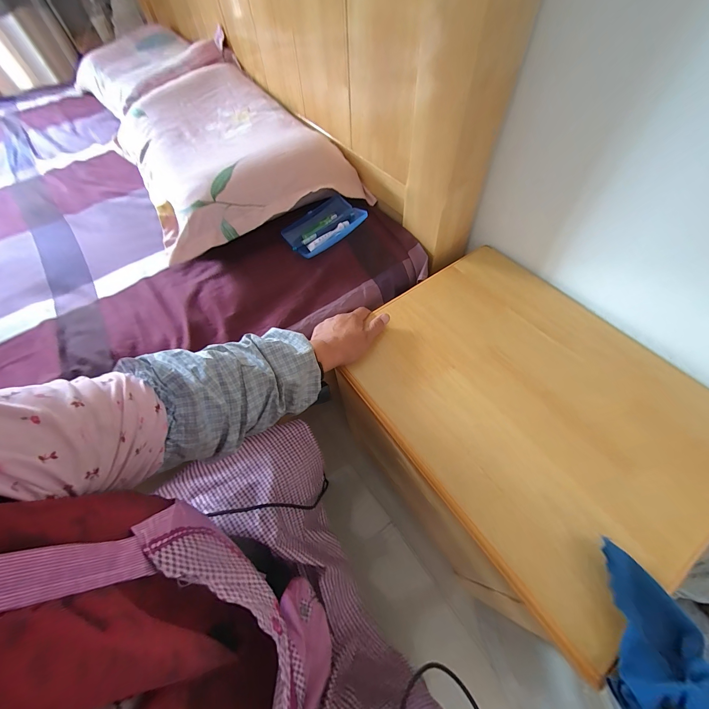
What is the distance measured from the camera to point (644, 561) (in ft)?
1.03

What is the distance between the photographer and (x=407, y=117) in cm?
50.5

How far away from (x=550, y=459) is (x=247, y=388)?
0.37 m

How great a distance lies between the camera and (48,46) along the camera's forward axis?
4.794 feet

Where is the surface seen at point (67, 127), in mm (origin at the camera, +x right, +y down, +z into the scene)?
(-908, -719, 958)

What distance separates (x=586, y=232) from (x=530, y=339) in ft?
0.62

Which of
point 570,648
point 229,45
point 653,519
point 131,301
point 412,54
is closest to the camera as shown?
point 570,648

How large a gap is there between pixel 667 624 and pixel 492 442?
0.21 m

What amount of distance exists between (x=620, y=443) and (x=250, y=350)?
46.6cm

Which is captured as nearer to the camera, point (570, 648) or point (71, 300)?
point (570, 648)

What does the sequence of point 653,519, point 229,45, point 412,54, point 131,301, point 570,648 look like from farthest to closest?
point 229,45 → point 131,301 → point 412,54 → point 653,519 → point 570,648

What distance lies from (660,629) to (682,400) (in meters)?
0.27

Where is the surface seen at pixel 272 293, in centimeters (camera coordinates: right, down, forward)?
(-14.8, -10.9, 54.4)

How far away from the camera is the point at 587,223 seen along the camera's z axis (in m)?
0.47

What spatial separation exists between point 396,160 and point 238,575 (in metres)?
0.65

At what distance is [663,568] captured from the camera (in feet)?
1.02

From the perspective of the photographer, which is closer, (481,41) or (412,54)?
(481,41)

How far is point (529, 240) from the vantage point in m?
0.57

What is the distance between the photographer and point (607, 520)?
0.34 metres

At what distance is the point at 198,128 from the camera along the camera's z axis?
2.489ft

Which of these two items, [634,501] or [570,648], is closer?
[570,648]

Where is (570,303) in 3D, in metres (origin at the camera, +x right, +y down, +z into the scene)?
(0.356, -0.084, 0.500)

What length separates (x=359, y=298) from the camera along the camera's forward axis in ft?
1.81
